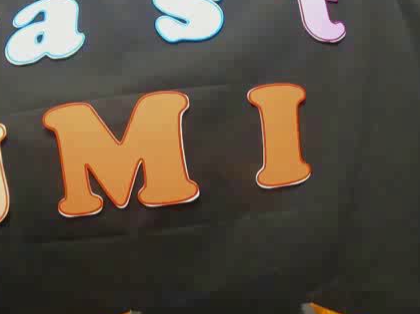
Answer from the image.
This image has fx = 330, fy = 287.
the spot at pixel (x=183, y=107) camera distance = 87 centimeters.
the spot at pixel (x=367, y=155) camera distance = 94 centimeters.
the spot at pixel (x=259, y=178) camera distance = 89 centimeters.
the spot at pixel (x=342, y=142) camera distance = 93 centimeters.
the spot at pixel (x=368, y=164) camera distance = 93 centimeters.
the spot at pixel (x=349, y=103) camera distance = 95 centimeters.
